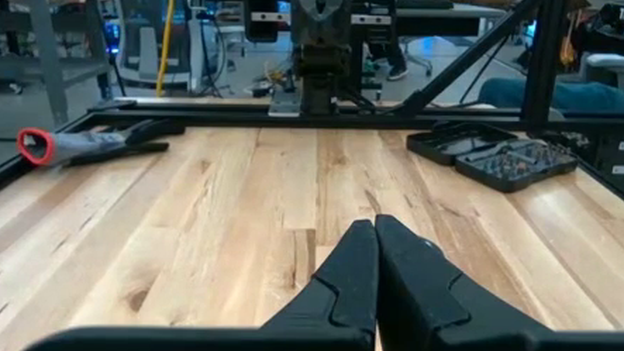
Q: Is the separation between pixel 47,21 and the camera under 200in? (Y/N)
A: Y
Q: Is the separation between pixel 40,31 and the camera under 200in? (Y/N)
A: Y
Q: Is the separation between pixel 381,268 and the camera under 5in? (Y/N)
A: Y
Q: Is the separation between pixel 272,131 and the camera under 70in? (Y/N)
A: Y
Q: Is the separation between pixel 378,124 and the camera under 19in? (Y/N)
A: N
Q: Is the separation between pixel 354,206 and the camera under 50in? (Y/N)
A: Y
